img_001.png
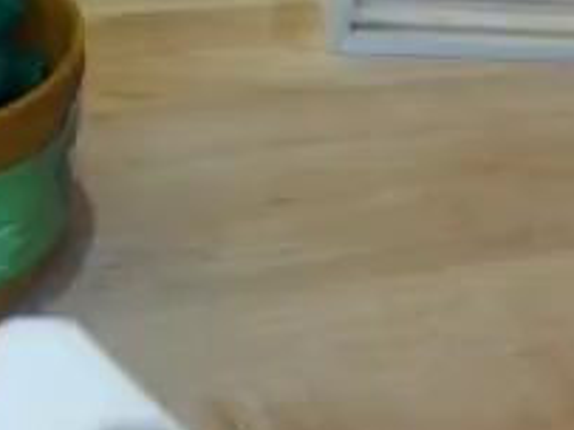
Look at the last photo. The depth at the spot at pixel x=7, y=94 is 38.3 cm.
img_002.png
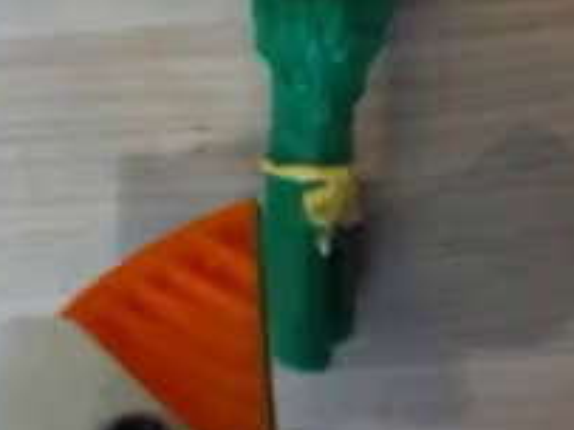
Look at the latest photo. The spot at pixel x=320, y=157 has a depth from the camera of 23.7 cm.
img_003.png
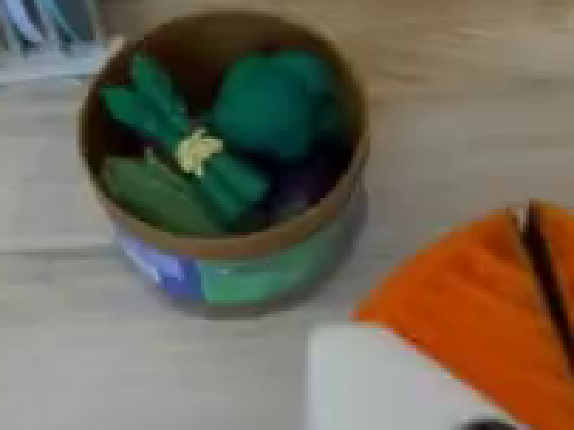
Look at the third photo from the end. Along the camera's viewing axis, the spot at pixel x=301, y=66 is 53.8 cm out.
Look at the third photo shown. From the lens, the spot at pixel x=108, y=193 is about 48.6 cm away.
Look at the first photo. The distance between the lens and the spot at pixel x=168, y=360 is 37.4 cm.
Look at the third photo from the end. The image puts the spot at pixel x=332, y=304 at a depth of 40.4 cm.
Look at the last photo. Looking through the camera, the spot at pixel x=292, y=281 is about 51.0 cm away.
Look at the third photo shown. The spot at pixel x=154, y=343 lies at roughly 53.7 cm from the camera.
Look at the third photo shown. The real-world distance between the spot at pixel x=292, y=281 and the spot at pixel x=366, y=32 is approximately 19.9 cm.
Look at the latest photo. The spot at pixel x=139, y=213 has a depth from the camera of 48.6 cm.
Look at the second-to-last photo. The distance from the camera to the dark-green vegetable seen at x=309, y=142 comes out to 23.6 cm.
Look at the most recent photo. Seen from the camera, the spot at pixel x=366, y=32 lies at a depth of 63.6 cm.
